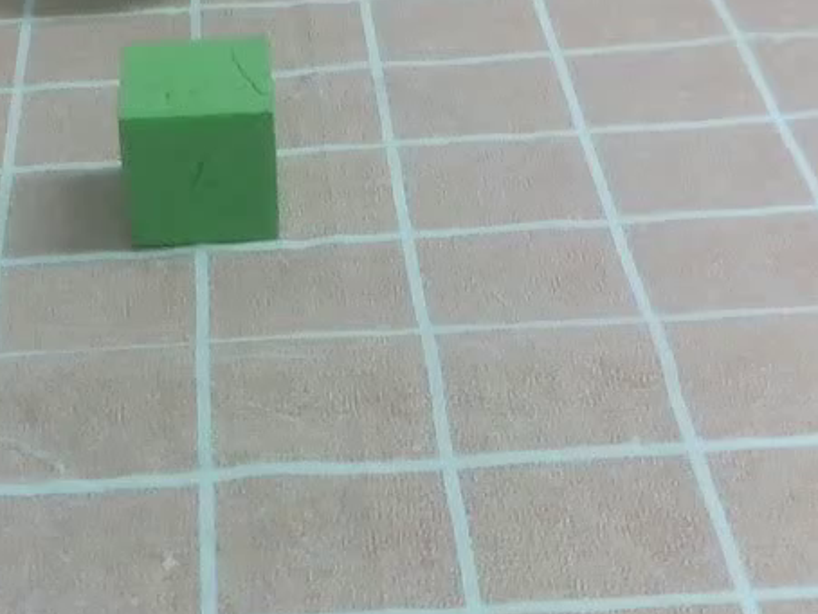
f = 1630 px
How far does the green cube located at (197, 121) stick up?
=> Its top is 0.034 metres up.
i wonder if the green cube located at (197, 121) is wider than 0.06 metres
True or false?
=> false
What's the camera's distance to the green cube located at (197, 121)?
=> 0.359 metres or so.
